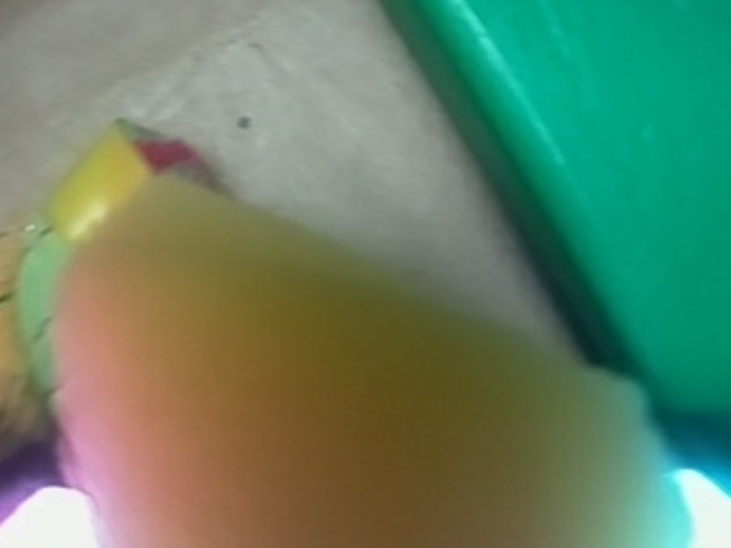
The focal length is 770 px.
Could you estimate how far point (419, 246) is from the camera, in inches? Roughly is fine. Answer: 3 in
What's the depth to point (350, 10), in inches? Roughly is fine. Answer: 3 in
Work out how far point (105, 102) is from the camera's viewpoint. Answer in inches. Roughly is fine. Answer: 3 in
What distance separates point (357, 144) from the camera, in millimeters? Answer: 82 mm
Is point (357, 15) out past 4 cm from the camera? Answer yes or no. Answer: yes
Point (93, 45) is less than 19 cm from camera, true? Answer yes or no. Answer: yes
